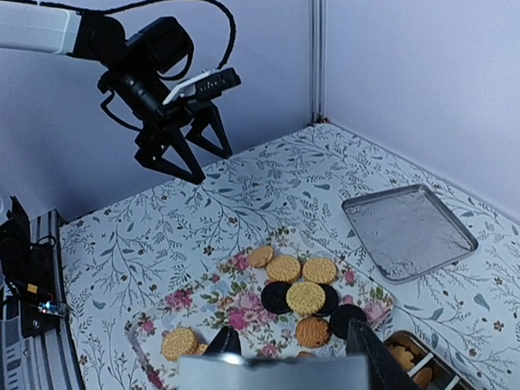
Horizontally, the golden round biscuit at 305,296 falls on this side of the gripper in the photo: right
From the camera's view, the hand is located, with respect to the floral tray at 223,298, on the right.
